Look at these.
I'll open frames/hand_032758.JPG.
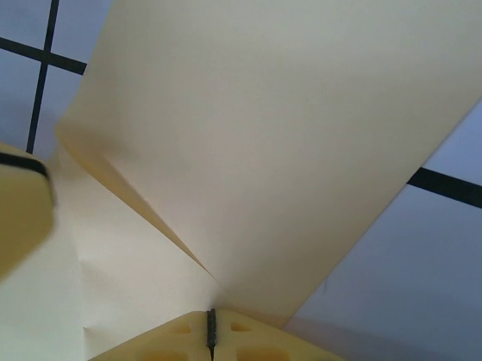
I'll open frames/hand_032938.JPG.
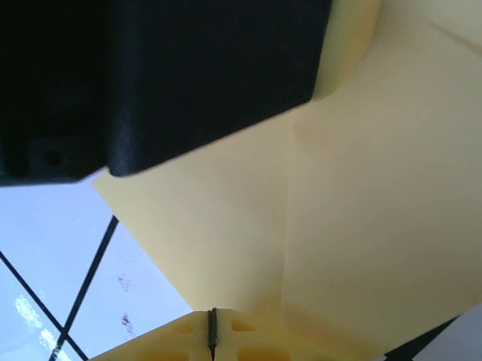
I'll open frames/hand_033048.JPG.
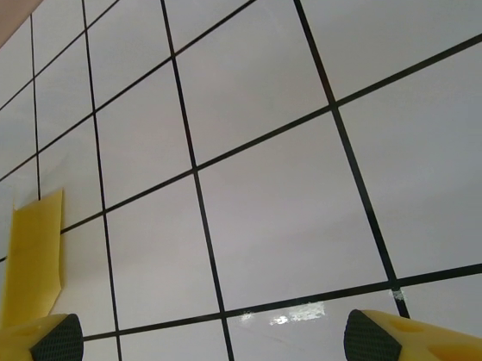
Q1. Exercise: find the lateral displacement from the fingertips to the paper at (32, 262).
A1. 18 centimeters left

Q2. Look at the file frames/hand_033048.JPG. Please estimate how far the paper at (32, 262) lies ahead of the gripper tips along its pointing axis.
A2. 22 centimeters

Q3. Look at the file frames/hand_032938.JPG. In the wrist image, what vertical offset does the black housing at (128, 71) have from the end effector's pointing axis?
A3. 7 centimeters up

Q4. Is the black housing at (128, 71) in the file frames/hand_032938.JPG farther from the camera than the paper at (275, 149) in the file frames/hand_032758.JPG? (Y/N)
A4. N

